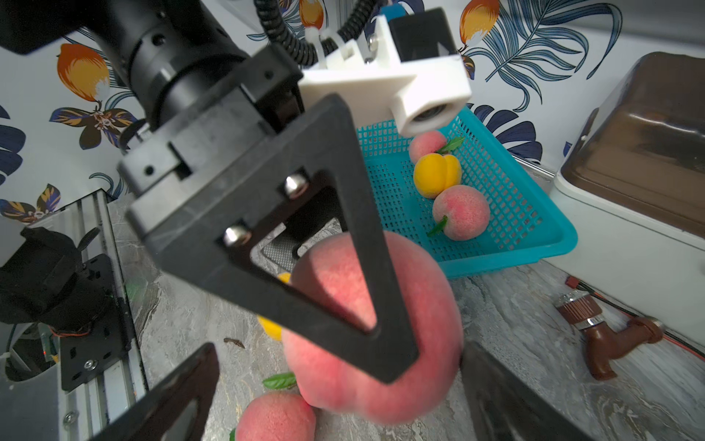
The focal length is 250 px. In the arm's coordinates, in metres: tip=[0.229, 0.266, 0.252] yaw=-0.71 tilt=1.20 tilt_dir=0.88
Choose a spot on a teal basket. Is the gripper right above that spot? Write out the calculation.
Teal basket: pixel (530, 232)
Spot straight below the gripper: (343, 356)
Error right in the picture ≈ 0.239 m
Error up in the picture ≈ 0.180 m
Picture right, in the arm's axes = (cos(yaw), sin(yaw)) = (cos(-0.71), sin(-0.71)) = (0.758, -0.652)
Picture up, in the arm's axes = (-sin(yaw), cos(yaw)) = (0.652, 0.758)
Move = error right · picture right + error up · picture up = 0.239 · (0.758, -0.652) + 0.180 · (0.652, 0.758) = (0.299, -0.019) m
Goal = tip + move = (0.229, 0.266) + (0.299, -0.019) = (0.528, 0.247) m
Length of the move = √(0.299² + (-0.019)²) = 0.300 m
Lined up (within 0.02 m)? 0.300 ≥ 0.02, so no
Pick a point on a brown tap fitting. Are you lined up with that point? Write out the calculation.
Brown tap fitting: pixel (610, 345)
Spot straight below the gripper: (343, 356)
Error right in the picture ≈ 0.296 m
Error up in the picture ≈ 0.064 m
Picture right, in the arm's axes = (cos(yaw), sin(yaw)) = (cos(-0.71), sin(-0.71)) = (0.758, -0.652)
Picture up, in the arm's axes = (-sin(yaw), cos(yaw)) = (0.652, 0.758)
Move = error right · picture right + error up · picture up = 0.296 · (0.758, -0.652) + 0.064 · (0.652, 0.758) = (0.266, -0.144) m
Goal = tip + move = (0.229, 0.266) + (0.266, -0.144) = (0.495, 0.122) m
Length of the move = √(0.266² + (-0.144)²) = 0.302 m
Lined up (within 0.02 m)? 0.302 ≥ 0.02, so no
